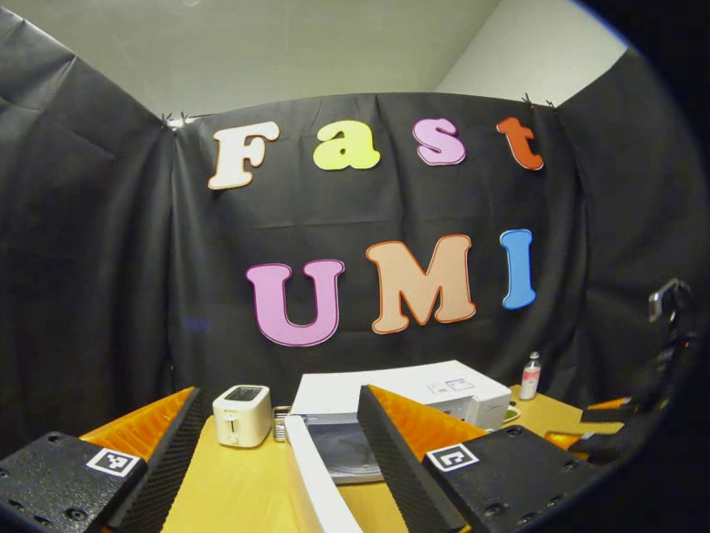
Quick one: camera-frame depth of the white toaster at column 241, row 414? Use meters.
0.591
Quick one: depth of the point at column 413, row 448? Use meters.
0.093
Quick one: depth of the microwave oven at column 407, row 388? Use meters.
0.554
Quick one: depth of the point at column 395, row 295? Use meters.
0.863
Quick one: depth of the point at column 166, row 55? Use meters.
1.303
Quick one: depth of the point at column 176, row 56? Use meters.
1.353
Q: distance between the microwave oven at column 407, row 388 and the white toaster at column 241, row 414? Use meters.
0.399
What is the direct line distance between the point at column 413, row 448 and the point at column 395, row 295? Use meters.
0.776
